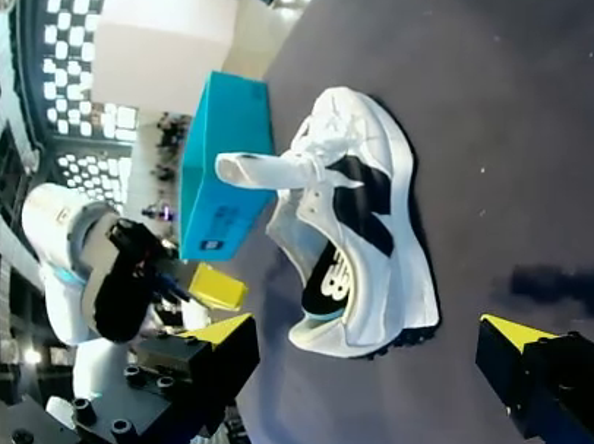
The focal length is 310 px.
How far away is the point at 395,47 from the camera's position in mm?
304

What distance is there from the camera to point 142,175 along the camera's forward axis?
22.019 feet

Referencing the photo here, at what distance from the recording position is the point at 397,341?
0.286 m

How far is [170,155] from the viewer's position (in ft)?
23.233

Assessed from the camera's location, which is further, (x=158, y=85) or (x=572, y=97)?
(x=158, y=85)

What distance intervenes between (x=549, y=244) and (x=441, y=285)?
4.18 inches

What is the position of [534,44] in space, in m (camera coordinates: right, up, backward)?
(0.179, 0.143, -0.158)

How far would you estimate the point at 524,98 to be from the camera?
6.84 inches

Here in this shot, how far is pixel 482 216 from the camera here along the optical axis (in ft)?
0.697

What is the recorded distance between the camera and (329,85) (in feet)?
1.398

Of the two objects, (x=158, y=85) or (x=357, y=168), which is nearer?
(x=357, y=168)

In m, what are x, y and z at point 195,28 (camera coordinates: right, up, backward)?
(-2.064, 3.406, -4.611)

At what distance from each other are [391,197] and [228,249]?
1.847ft

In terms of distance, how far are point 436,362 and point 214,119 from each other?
1.764 ft

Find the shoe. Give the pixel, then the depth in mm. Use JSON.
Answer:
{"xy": [356, 215], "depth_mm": 249}

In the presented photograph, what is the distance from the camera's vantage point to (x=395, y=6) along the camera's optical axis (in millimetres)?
304

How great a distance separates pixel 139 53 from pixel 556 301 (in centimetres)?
615.4

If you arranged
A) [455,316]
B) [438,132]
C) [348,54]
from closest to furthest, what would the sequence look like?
1. [455,316]
2. [438,132]
3. [348,54]
